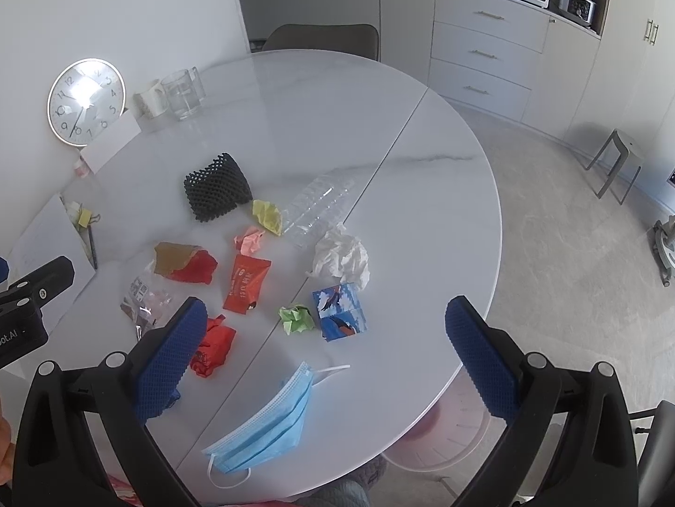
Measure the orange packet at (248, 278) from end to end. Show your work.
True size: about 7.7 cm
Edge pixels: (239, 313), (254, 257)
Size in pixels = sqrt((254 - 239)^2 + (313 - 257)^2) = 58 px
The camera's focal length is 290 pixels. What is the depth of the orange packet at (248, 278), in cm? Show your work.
Depth = focal length * true size / size in pixels = 290 * 7.7 / 58 = 38.5 cm
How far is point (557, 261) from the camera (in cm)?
108.7
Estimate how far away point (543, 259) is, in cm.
110.7
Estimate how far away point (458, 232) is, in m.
0.403
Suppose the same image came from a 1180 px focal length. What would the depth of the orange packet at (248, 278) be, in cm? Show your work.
Depth = focal length * true size / size in pixels = 1180 * 7.7 / 58 = 156.7 cm
